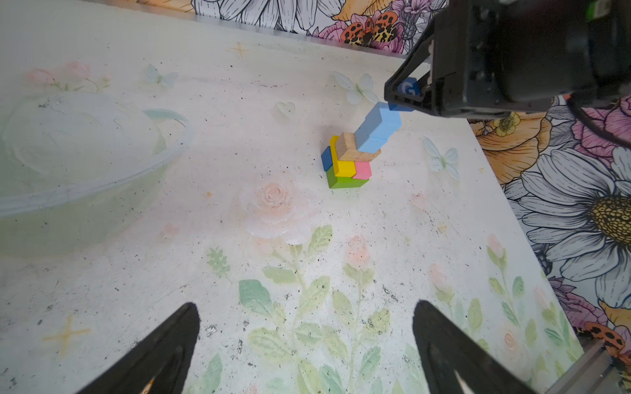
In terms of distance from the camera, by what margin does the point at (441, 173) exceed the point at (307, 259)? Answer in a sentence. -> Relative to the camera, the point at (441, 173) is deeper than the point at (307, 259) by 6.7 inches.
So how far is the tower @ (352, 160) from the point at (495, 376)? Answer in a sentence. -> The point at (495, 376) lies at a distance from the tower @ (352, 160) of about 11.5 inches.
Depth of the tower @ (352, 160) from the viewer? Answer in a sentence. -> The tower @ (352, 160) has a depth from the camera of 13.3 inches.
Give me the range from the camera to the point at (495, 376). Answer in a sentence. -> Looking through the camera, the point at (495, 376) is about 2.3 inches away.
